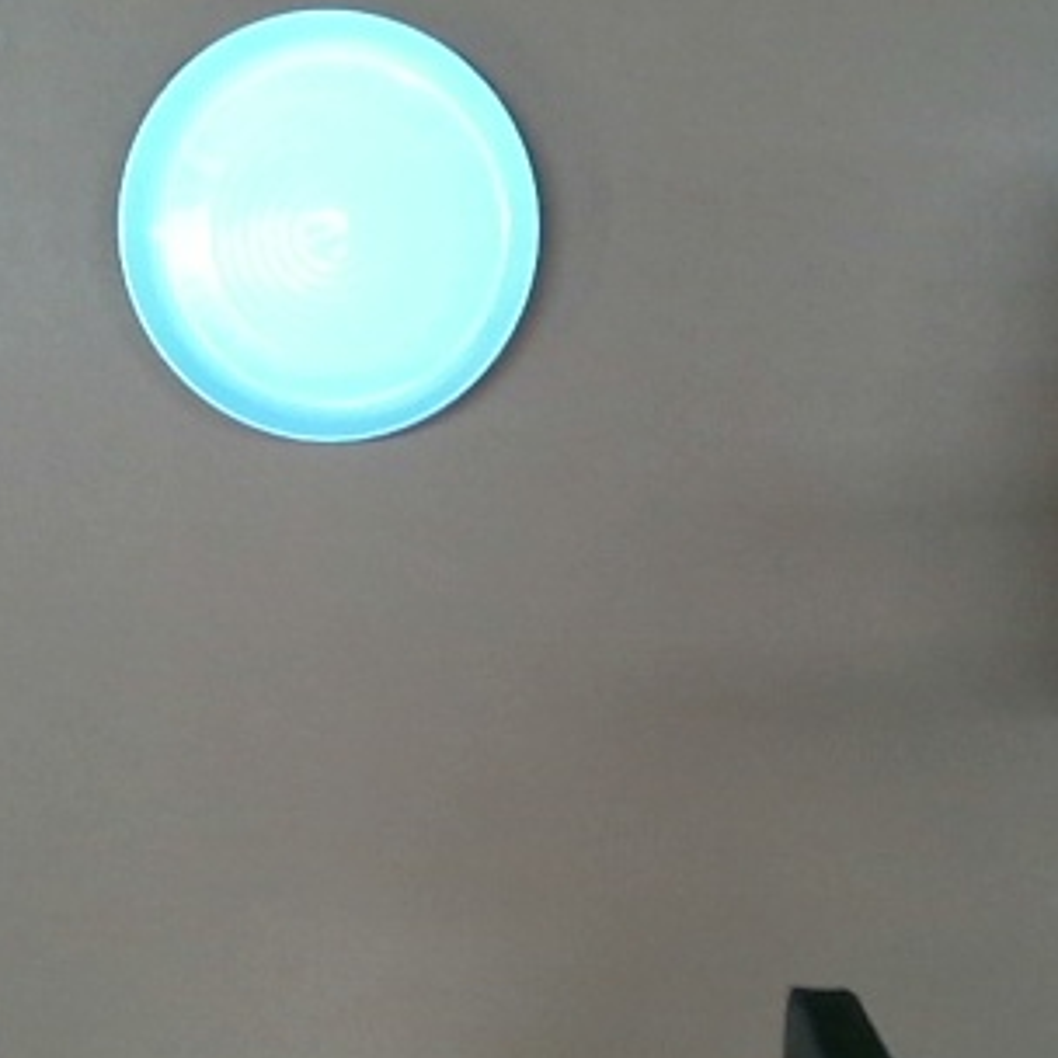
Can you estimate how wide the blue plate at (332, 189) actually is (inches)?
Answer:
~7 in.
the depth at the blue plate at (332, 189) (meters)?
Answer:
~0.60 m.
